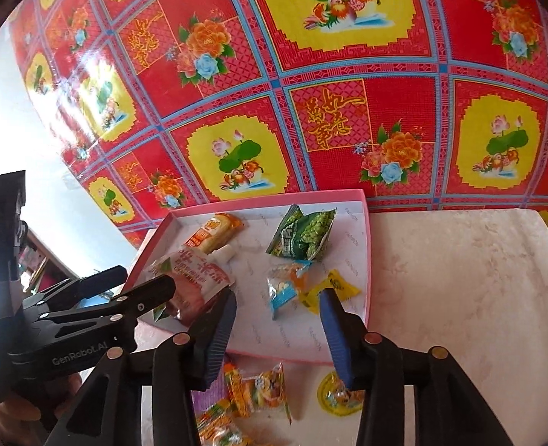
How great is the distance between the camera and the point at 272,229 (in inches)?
10.83

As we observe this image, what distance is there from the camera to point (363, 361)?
0.211 ft

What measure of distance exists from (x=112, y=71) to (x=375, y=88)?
285 millimetres

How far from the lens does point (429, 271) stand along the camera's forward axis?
0.174m

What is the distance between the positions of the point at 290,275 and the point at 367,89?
170mm

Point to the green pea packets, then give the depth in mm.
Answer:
[305,234], 216 mm

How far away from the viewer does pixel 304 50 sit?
0.150m

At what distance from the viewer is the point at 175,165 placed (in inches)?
10.82

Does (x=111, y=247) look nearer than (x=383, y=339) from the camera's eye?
No

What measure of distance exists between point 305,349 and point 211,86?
250mm

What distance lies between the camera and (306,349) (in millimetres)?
166

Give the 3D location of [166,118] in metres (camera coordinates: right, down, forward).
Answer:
(-0.123, -0.121, 0.225)

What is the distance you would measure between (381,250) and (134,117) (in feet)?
1.059

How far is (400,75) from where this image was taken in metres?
0.141

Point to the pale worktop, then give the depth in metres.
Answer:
(467, 283), 0.148 metres

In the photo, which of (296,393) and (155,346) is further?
(155,346)

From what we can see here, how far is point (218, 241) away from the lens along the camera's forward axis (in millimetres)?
273

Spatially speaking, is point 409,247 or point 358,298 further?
point 409,247

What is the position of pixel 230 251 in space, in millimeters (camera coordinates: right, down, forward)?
(-50, 32, 261)
